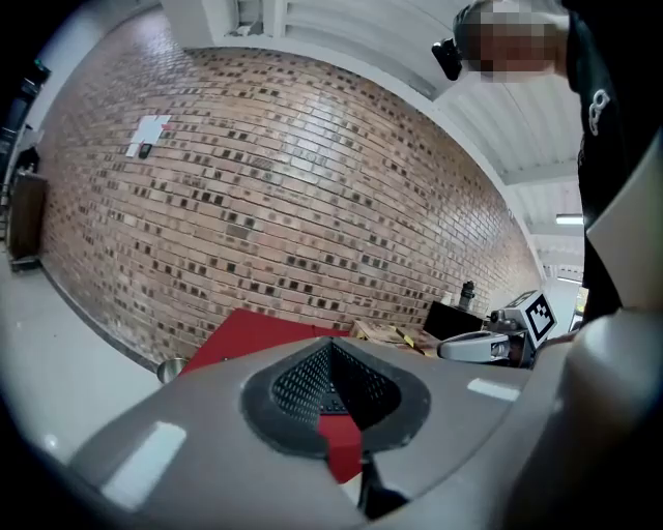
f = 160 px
Checking the spot at pixel (243, 131) against the spot at pixel (225, 350), the farther from the camera turns out to be the spot at pixel (243, 131).
Depth comparison of the red cloth at (259, 332) and the spot at pixel (400, 234): the farther is the spot at pixel (400, 234).
In this image, the depth of the spot at pixel (400, 210) is roughly 88.9 cm.
Subtracting the depth of the spot at pixel (328, 380) from that of the spot at pixel (377, 135) gives 70.2 cm.
The straight-line distance between the spot at pixel (377, 135) and the red cloth at (259, 332) is 125.5 cm.
The distance separating the spot at pixel (400, 210) and the spot at pixel (328, 380) is roughly 98.5 cm.
The scene depth at the spot at pixel (391, 213) is 87.5 cm.
